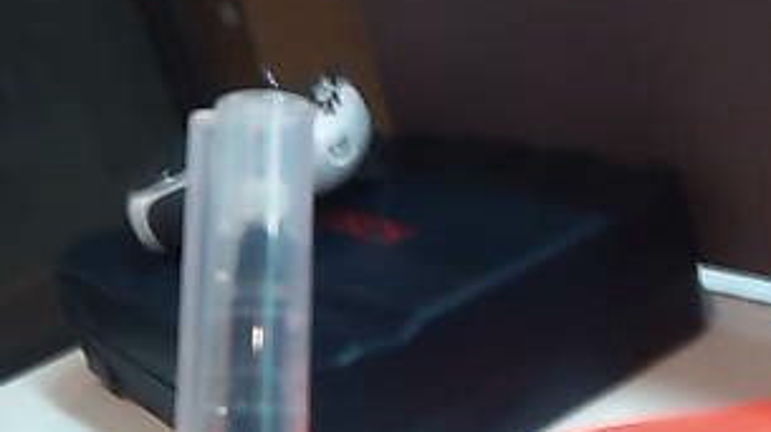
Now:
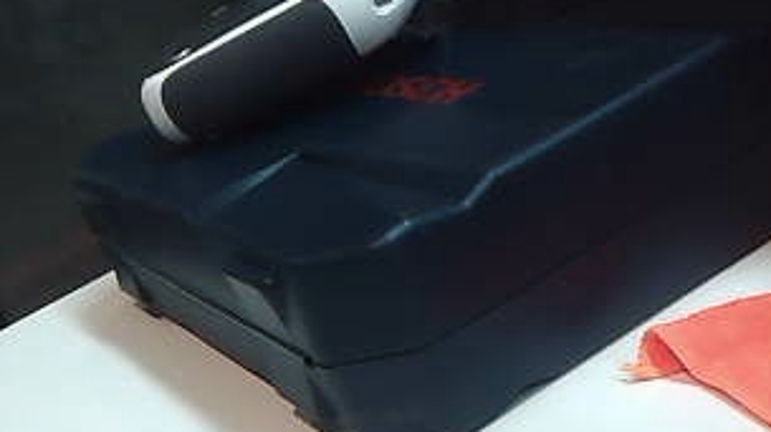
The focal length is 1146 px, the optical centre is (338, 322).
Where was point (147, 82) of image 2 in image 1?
[133, 198]
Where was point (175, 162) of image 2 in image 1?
[155, 269]
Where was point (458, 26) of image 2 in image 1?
[397, 170]
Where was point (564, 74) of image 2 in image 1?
[483, 232]
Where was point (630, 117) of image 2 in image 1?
[532, 277]
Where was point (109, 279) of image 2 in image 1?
[76, 359]
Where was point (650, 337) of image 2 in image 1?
out of view
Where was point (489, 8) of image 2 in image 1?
[422, 157]
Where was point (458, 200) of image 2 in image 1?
[397, 335]
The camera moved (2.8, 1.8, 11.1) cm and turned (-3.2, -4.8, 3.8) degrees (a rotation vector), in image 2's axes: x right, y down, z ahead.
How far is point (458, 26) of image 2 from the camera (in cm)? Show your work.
Same point in image 1: (397, 170)
Lens distortion: small
With the camera's turn undone = (397, 170) rotated by (3.2, 4.8, -3.8) degrees = (482, 96)
Parallax in y = 96 - 26 = 70 px
Pixels from centre = 96 - 322 = -226 px
Depth = (focal length × move down - pixels from centre × move ahead) / parallax = (1146 × 1.8 - (-226) × 11.1) / 70 = (2062.8 - (-2508.6)) / 70 = 4571.4 / 70 = 65.3 cm
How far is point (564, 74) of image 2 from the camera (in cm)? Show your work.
Same point in image 1: (483, 232)
Lens distortion: small
With the camera's turn undone = (483, 232) rotated by (3.2, 4.8, -3.8) degrees = (574, 153)
Parallax in y = 153 - 74 = 79 px
Pixels from centre = 153 - 322 = -169 px
Depth = (focal length × move down - pixels from centre × move ahead) / parallax = (1146 × 1.8 - (-169) × 11.1) / 79 = (2062.8 - (-1875.9)) / 79 = 3938.7 / 79 = 49.9 cm
